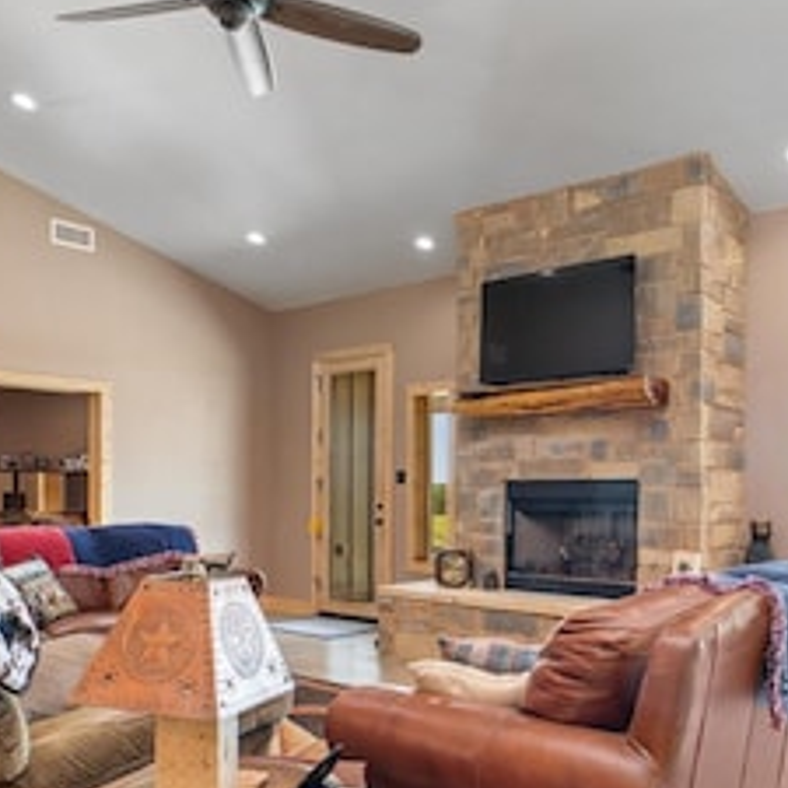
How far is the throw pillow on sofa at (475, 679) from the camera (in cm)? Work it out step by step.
Opposite edges: (406, 670), (527, 688)
Actual size ≈ 29.2 cm
Size in pixels = sqrt((527 - 406)^2 + (688 - 670)^2) = 122 px
Focal length ≈ 820 px
Depth = focal length * actual size / size in pixels = 820 * 29.2 / 122 = 196.3 cm
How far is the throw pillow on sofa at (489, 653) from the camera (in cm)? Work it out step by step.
Opposite edges: (438, 649), (538, 658)
Actual size ≈ 26.7 cm
Size in pixels = sqrt((538 - 438)^2 + (658 - 649)^2) = 100 px
Depth = focal length * actual size / size in pixels = 820 * 26.7 / 100 = 218.9 cm
